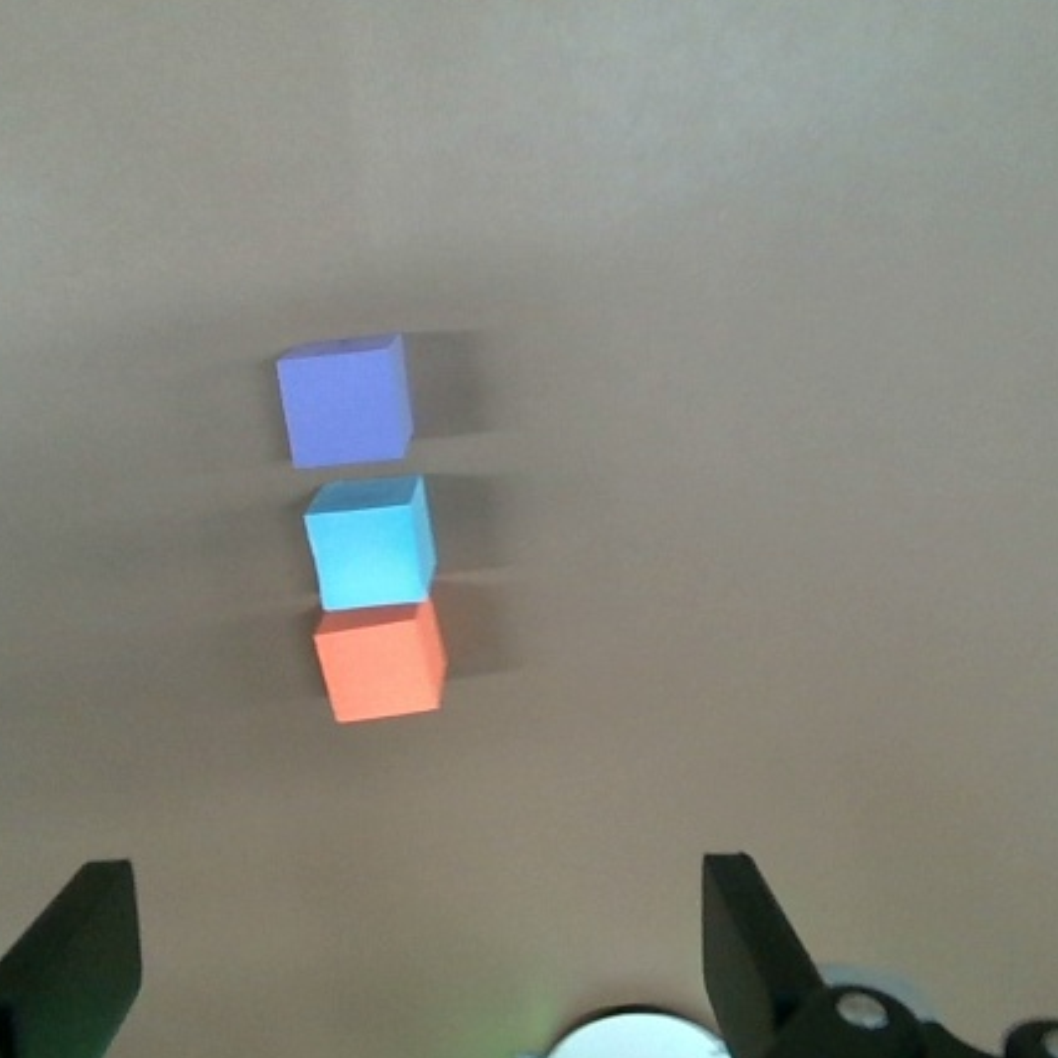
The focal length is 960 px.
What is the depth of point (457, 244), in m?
0.54
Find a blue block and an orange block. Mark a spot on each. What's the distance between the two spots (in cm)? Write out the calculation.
Blue block: pixel (370, 531), depth: about 54.8 cm
Orange block: pixel (382, 655), depth: about 56.3 cm
Offset in the image plane: about 7.3 cm
Depth offset = 56.3 - 54.8 = 1.5 cm
Distance = sqrt(offset in the image plane^2 + depth offset^2) = sqrt(7.3^2 + 1.5^2) = 7.5 cm
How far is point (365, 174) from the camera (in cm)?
52.9
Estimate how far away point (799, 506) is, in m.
0.58
